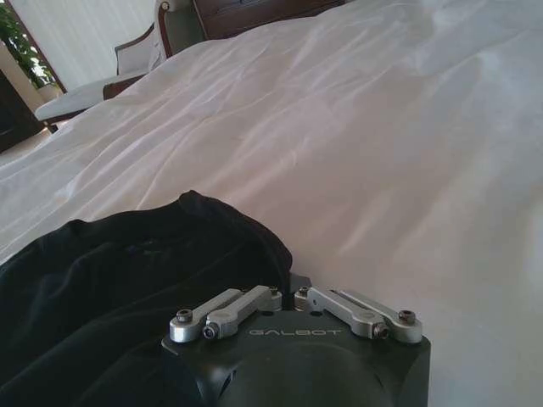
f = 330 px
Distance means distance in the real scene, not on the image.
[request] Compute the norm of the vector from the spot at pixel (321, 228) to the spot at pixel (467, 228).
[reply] 98 mm
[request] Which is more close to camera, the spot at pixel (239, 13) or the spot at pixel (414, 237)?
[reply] the spot at pixel (414, 237)
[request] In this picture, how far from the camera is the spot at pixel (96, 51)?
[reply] 3461 mm
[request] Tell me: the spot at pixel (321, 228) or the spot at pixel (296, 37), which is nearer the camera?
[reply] the spot at pixel (321, 228)
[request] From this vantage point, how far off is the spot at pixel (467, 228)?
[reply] 221 mm
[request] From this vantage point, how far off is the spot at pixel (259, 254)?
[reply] 235 mm
